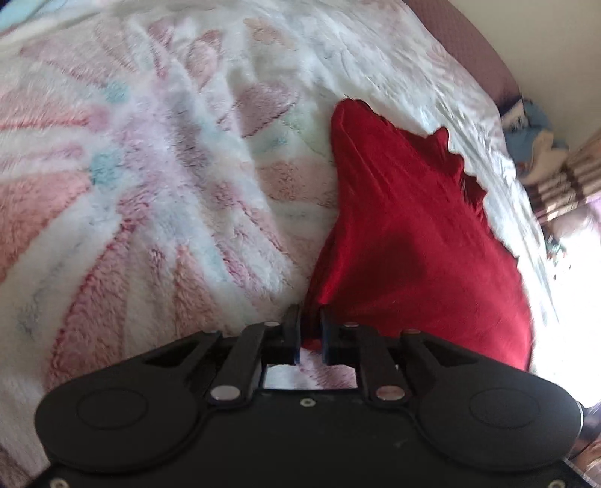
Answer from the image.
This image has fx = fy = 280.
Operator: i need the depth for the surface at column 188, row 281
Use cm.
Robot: 10.1 cm
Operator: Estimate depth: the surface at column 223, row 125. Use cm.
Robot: 15.0 cm
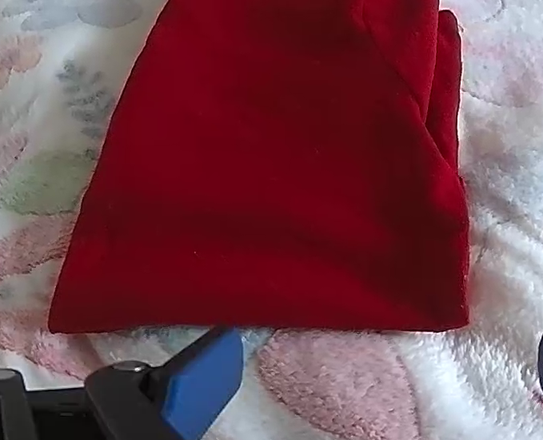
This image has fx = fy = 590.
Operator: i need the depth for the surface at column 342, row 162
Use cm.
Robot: 31.9 cm
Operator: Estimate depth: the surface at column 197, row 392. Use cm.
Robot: 11.2 cm
